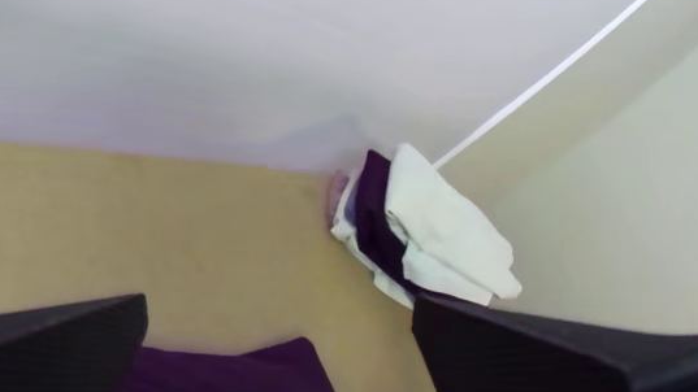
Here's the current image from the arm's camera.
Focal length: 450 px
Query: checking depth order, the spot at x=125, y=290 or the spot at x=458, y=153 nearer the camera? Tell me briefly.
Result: That's the spot at x=125, y=290.
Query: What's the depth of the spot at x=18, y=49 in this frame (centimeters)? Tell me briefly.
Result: 38.5 cm or so.
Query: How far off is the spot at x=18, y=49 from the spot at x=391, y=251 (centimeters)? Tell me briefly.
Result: Roughly 58.5 cm in a straight line.
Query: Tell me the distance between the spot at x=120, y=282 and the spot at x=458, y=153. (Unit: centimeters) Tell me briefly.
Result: Estimated: 99.0 cm.
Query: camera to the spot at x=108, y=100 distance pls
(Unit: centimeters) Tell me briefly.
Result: Roughly 52.4 cm from the viewpoint.
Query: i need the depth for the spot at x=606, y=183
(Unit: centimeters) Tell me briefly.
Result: Around 170.3 cm.
